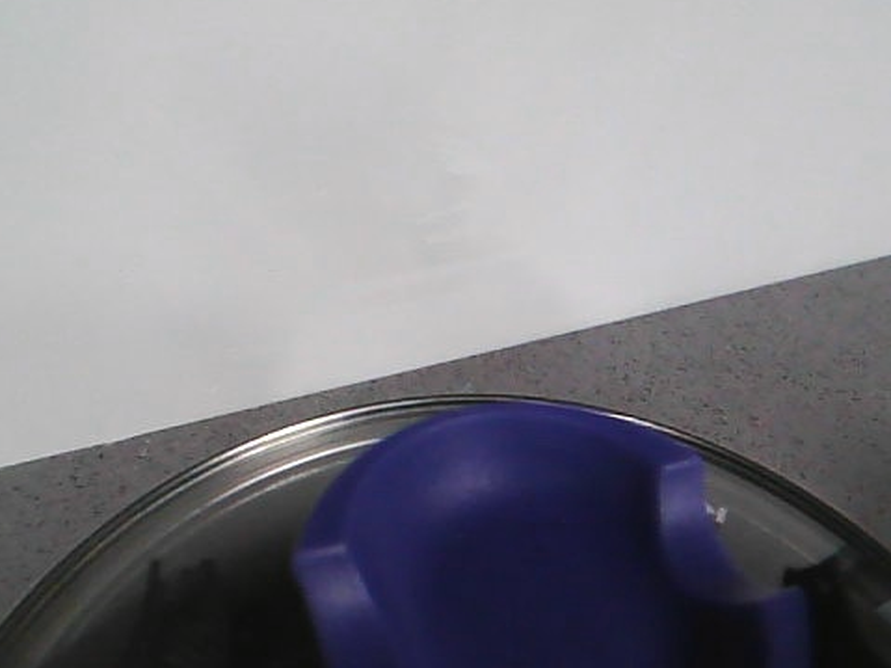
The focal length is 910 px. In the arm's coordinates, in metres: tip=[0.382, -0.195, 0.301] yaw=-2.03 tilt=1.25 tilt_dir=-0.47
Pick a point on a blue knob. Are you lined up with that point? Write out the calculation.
Blue knob: at (544, 626)
Where the gripper would land, going straight down: (503, 627)
Gap right in the picture: about 0.005 m
Gap up in the picture: about -0.003 m
Picture right, in the arm's axes = (cos(yaw), sin(yaw)) = (cos(-2.03), sin(-2.03)) = (-0.443, -0.896)
Picture up, in the arm's axes = (-sin(yaw), cos(yaw)) = (0.896, -0.443)
Move = gap right * picture right + gap up * picture up = 0.005 * (-0.443, -0.896) + (-0.003) * (0.896, -0.443) = (-0.005, -0.003) m
New position = tip + move = (0.382, -0.195) + (-0.005, -0.003) = (0.377, -0.198) m
Length of the move = sqrt((-0.005)^2 + (-0.003)^2) = 0.006 m
Lined up (within 0.02 m)? 0.006 < 0.02, so yes
